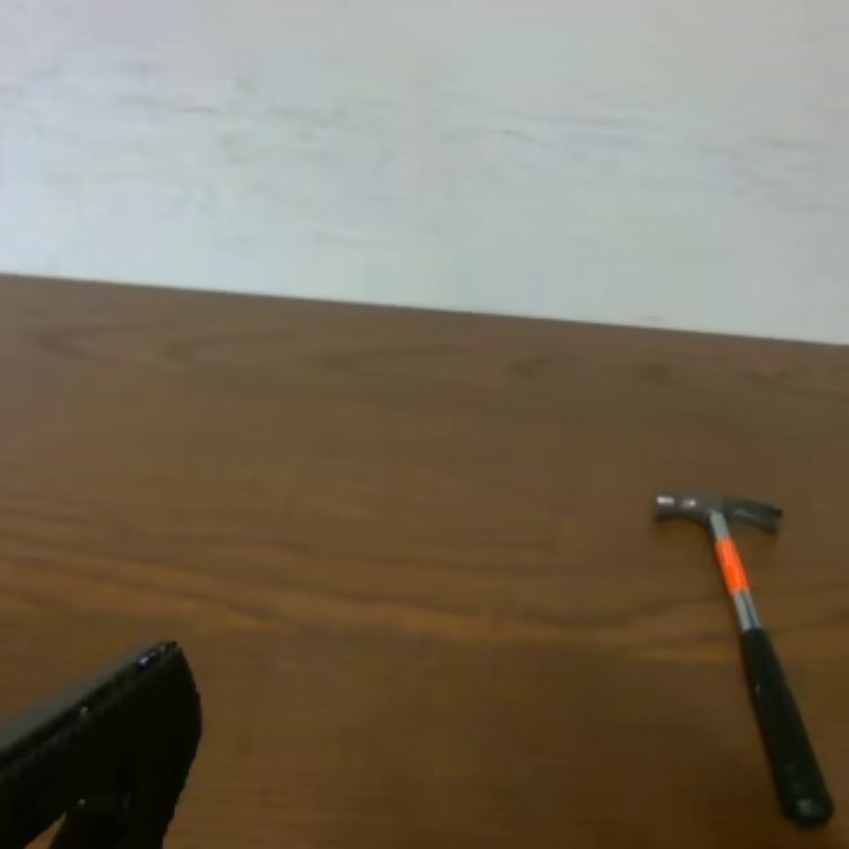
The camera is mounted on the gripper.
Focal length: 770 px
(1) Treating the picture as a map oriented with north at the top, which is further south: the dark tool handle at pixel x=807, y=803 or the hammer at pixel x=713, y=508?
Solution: The dark tool handle.
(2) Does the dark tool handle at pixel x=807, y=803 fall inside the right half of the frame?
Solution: Yes.
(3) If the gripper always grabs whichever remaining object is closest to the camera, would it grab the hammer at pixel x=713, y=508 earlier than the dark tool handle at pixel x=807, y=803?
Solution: No.
